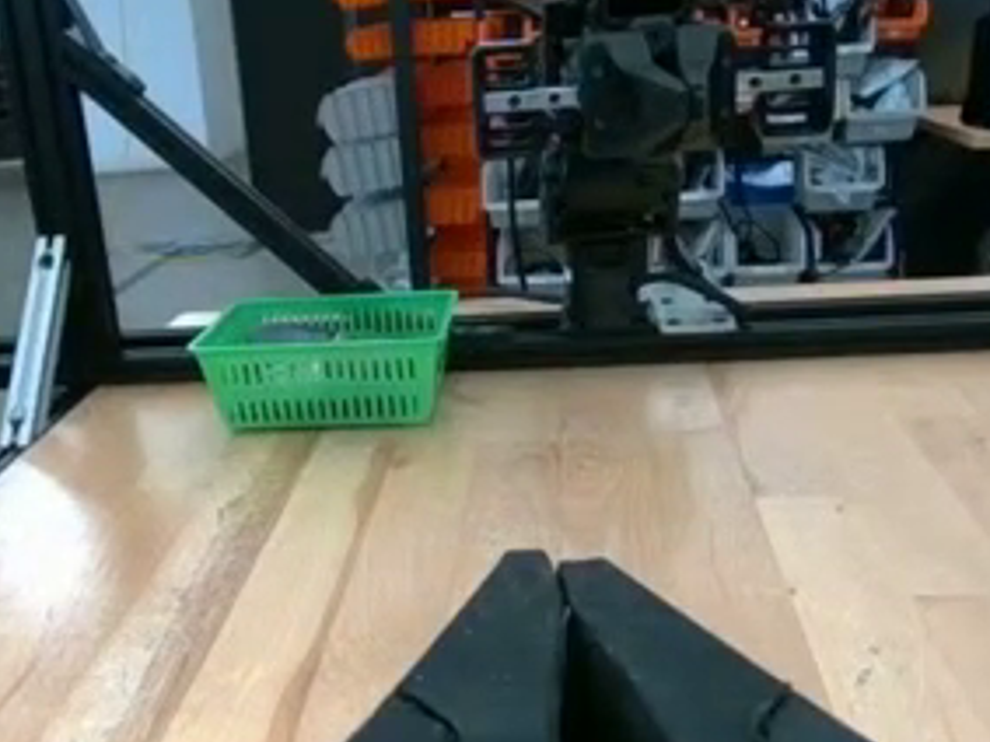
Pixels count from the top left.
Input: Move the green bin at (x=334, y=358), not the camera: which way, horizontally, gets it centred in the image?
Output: Right
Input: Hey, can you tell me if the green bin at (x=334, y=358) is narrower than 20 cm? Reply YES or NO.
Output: YES
